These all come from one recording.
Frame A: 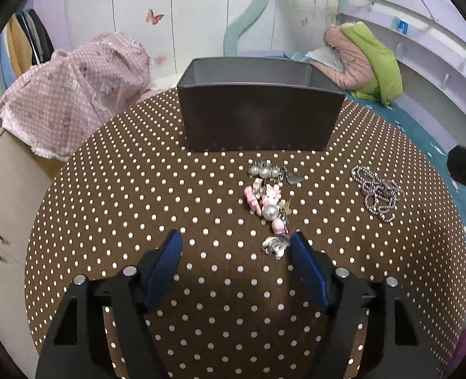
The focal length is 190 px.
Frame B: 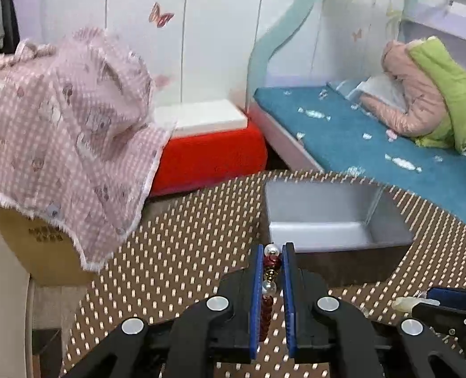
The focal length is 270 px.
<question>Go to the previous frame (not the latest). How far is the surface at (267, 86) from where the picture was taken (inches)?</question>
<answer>4.9</answer>
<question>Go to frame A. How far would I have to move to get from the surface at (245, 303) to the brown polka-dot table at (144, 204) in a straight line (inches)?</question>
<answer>4.2</answer>
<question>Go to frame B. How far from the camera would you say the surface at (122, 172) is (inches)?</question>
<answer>40.6</answer>
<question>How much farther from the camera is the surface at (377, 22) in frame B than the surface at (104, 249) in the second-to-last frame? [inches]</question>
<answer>51.1</answer>
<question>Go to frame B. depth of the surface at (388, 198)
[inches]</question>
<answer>10.8</answer>
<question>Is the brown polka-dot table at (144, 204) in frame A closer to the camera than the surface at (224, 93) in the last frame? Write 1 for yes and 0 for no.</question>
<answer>1</answer>
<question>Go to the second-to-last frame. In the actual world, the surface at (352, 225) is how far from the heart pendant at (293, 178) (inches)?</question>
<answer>2.6</answer>
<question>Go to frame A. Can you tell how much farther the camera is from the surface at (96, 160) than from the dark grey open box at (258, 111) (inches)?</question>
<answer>1.2</answer>
